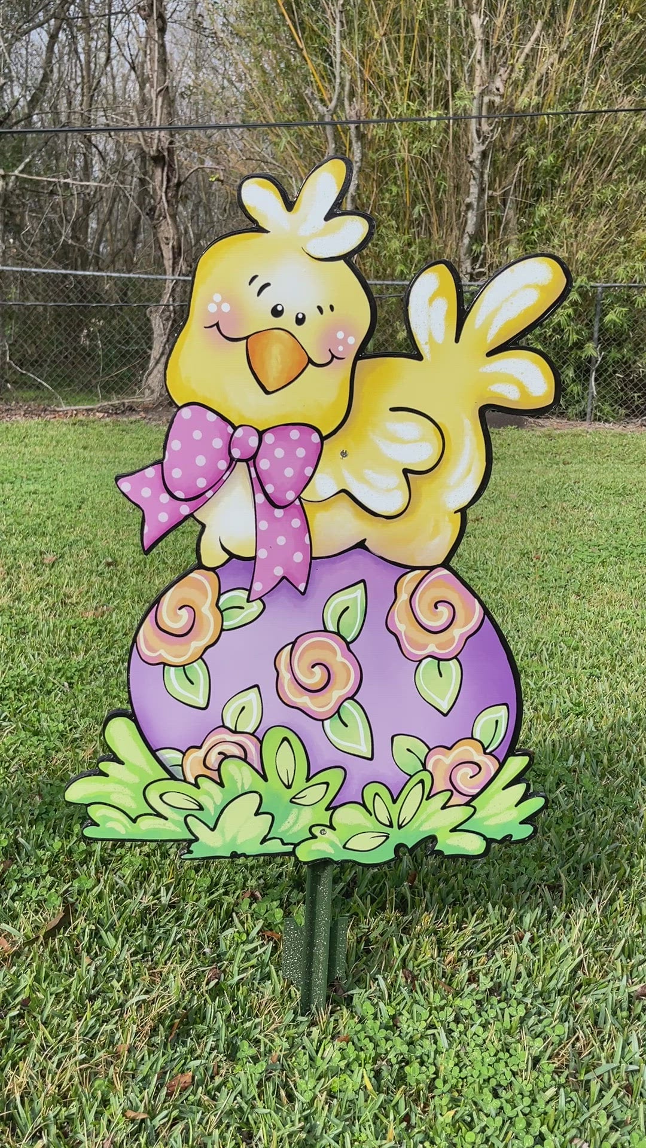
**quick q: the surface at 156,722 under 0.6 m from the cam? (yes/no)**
No

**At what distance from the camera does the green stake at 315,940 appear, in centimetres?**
The camera is separated from the green stake at 315,940 by 122.2 cm.

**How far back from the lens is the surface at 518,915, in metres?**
In camera coordinates, the surface at 518,915 has a depth of 1.386 m.

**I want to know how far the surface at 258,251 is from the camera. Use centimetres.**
The surface at 258,251 sits 108.3 cm from the camera.

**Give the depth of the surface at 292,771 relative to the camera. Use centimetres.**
The surface at 292,771 has a depth from the camera of 117.7 cm.

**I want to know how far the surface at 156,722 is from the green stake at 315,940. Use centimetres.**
The segment joining the surface at 156,722 and the green stake at 315,940 has a length of 32.6 cm.

